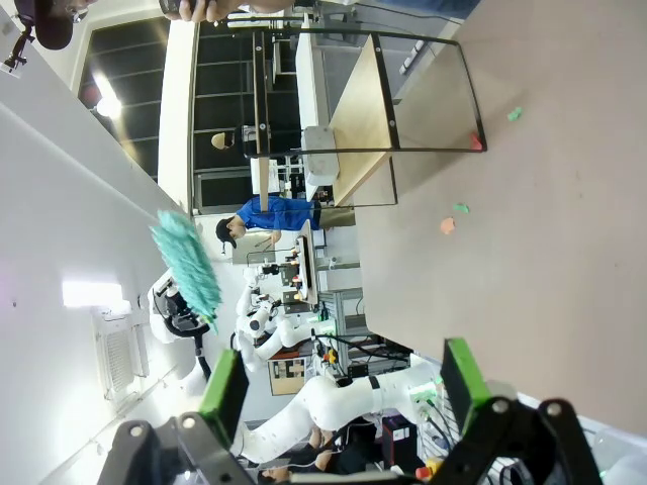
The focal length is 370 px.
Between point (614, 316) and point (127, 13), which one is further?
point (127, 13)

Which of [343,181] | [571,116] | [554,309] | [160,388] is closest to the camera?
[571,116]

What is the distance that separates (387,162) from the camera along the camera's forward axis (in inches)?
36.60

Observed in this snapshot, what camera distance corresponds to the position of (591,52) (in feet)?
0.876

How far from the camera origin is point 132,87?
17.051 ft

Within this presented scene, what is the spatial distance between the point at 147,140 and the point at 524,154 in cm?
611.2

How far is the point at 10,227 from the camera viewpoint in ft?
4.811

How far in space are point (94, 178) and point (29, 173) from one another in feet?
3.067

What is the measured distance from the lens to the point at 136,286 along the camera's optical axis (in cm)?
346.1

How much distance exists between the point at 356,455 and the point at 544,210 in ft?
8.014

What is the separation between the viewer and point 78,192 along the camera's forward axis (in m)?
2.307

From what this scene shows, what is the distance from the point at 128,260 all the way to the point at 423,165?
3368mm

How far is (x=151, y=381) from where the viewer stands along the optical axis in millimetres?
3427

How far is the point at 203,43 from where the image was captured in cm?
537.9

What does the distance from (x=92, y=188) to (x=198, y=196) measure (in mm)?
3358

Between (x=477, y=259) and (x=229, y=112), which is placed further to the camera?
(x=229, y=112)

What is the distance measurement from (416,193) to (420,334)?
0.329 m

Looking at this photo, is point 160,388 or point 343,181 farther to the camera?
point 160,388

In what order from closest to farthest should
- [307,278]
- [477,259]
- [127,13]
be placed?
[477,259], [307,278], [127,13]

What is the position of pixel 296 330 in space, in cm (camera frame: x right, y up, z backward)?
(-18.2, -53.7, -236.8)

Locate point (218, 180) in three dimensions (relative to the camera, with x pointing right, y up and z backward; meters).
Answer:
(-1.788, 1.185, -5.919)

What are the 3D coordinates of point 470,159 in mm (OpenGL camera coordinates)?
(242, 150, -554)

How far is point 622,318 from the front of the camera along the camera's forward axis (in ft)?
0.910
